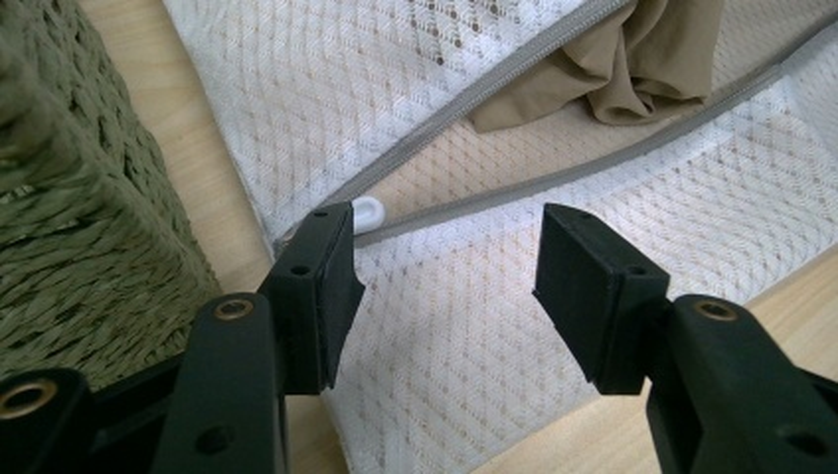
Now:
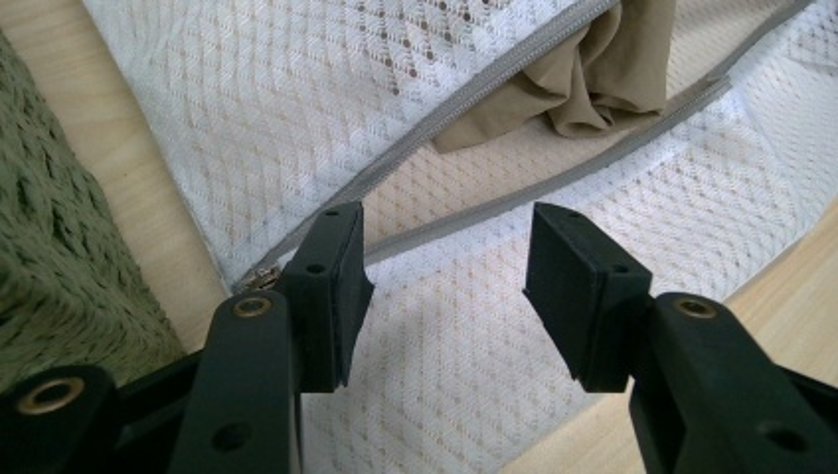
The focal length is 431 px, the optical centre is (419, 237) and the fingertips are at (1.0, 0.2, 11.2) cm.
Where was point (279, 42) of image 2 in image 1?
[331, 12]
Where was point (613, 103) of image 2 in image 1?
[655, 89]
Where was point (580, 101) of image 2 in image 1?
[621, 85]
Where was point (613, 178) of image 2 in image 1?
[651, 166]
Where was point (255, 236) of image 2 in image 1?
[298, 196]
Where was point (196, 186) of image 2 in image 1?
[245, 148]
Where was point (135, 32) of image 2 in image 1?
[197, 5]
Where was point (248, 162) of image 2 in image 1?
[295, 127]
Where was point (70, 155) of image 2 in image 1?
[132, 115]
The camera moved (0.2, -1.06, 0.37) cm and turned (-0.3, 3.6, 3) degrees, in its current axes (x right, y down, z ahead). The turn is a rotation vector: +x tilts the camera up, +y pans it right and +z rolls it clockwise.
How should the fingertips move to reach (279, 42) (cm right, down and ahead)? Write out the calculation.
Same point in image 1: (331, 12)
Lens distortion: small
Without the rotation = (331, 12) rotated by (0.3, -3.6, -3) degrees = (290, 11)
Shift in y = 11 - 42 = -31 px
Pixels from centre = 11 - 237 = -226 px
Depth = (focal length · move down - pixels from centre · move ahead) / shift = (431 · (-1.06) - (-226) · 0.37) / (-31) = (-456.86 - (-83.62)) / (-31) = -373.24 / (-31) = 12.0 cm
Right of the camera = (x - centre x) · depth / focal length = (279 - 419) · 12.0 / 431 = -3.9 cm
Down from the camera = (y - centre y) · depth / focal length = (42 - 237) · 12.0 / 431 = -5.4 cm
Offset = (right, down, depth) - fingertips = (-3.9, -5.4, 12.0) - (1.0, 0.2, 11.2) = (-4.9, -5.6, 0.8) cm
Between the fingers? no
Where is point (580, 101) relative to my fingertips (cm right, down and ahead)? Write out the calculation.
Same point in image 1: (621, 85)
Lens distortion: small
Without the rotation = (621, 85) rotated by (0.3, -3.6, -3) degrees = (581, 77)
Shift in y = 77 - 101 = -24 px
Pixels from centre = 77 - 237 = -160 px
Depth = (focal length · move down - pixels from centre · move ahead) / shift = (431 · (-1.06) - (-160) · 0.37) / (-24) = (-456.86 - (-59.2)) / (-24) = -397.66 / (-24) = 16.6 cm
Right of the camera = (x - centre x) · depth / focal length = (580 - 419) · 16.6 / 431 = 6.2 cm
Down from the camera = (y - centre y) · depth / focal length = (101 - 237) · 16.6 / 431 = -5.2 cm
Offset = (right, down, depth) - fingertips = (6.2, -5.2, 16.6) - (1.0, 0.2, 11.2) = (5.2, -5.4, 5.4) cm
Between the fingers? no
